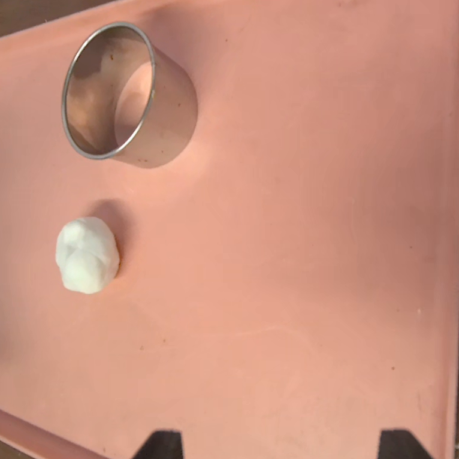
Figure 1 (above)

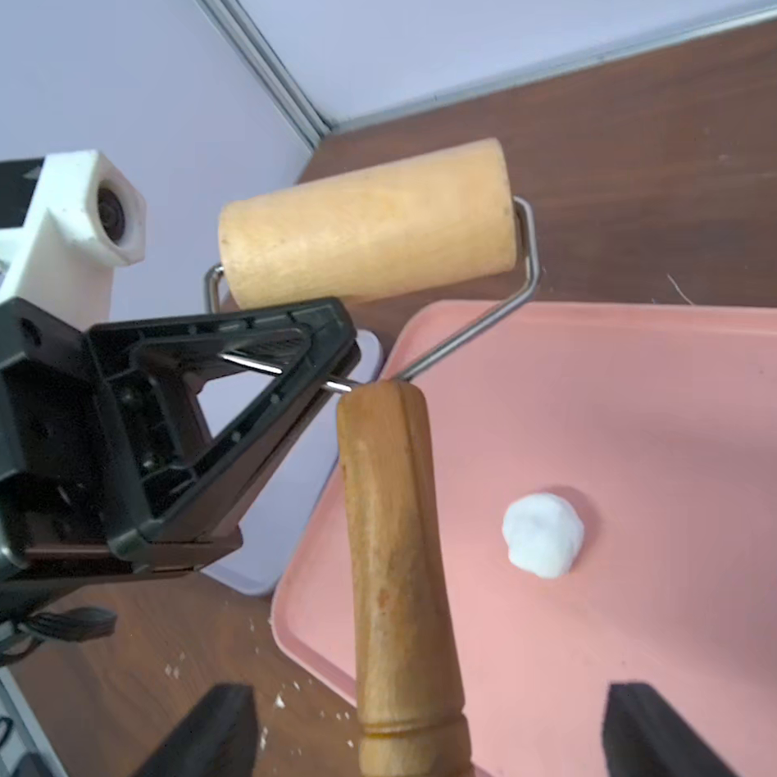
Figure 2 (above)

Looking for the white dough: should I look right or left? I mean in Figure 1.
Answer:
left
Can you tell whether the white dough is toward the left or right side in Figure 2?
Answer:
right
